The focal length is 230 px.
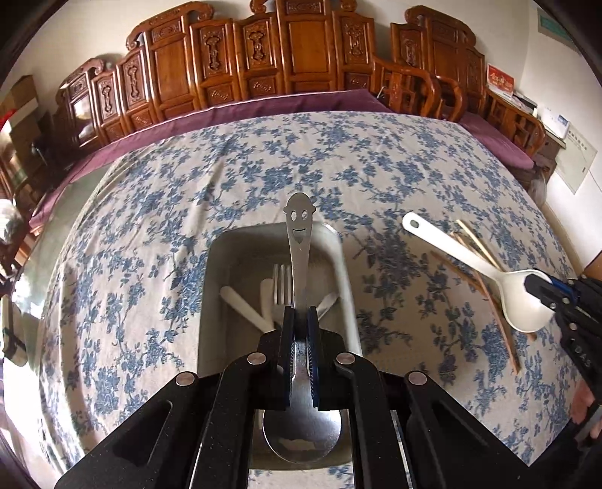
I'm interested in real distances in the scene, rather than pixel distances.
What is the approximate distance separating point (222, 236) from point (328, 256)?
0.113 m

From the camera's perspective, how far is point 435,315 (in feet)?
0.696

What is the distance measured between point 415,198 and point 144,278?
40.1cm

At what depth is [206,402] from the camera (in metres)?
0.062

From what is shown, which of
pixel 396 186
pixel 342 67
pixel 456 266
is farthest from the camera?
pixel 342 67

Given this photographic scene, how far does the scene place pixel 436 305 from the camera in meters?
0.218

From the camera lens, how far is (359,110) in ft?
2.520

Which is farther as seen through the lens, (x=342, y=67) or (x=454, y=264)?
(x=342, y=67)

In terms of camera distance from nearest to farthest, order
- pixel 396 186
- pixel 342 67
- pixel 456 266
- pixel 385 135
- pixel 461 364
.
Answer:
pixel 461 364 → pixel 456 266 → pixel 396 186 → pixel 385 135 → pixel 342 67

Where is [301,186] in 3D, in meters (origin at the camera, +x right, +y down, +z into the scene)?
(0.001, -0.104, 0.332)

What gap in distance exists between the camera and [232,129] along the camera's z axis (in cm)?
47.2

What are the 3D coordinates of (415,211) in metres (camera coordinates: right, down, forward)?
(0.164, -0.064, 0.298)

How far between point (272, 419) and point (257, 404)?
55 mm

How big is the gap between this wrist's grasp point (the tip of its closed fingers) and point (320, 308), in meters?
0.094

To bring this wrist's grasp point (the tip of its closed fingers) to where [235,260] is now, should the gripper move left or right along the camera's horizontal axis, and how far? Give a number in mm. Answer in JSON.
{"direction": "left", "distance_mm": 70}

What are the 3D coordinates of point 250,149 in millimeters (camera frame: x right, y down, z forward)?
(-98, -205, 406)

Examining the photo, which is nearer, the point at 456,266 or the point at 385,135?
the point at 456,266

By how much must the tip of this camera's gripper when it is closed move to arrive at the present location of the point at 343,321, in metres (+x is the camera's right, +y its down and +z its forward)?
(0.041, 0.028, 0.083)

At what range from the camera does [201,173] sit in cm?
37.1

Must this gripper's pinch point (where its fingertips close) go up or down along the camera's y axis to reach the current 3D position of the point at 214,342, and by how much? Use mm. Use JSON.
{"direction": "down", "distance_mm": 40}

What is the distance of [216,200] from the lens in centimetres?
32.6

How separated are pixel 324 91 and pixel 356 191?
0.967 m

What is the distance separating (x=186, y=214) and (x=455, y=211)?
413 mm

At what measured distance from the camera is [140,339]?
207mm

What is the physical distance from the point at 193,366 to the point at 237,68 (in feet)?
3.981

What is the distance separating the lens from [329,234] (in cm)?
21.7
